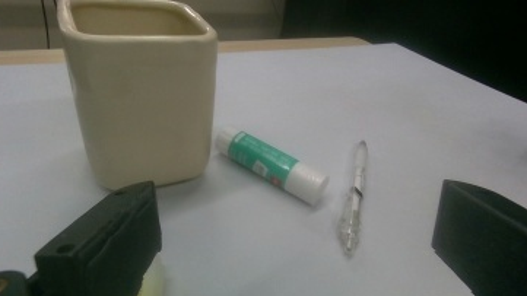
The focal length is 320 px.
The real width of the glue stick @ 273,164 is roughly 1in.
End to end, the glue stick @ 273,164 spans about 4in.
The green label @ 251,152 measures 1in across.
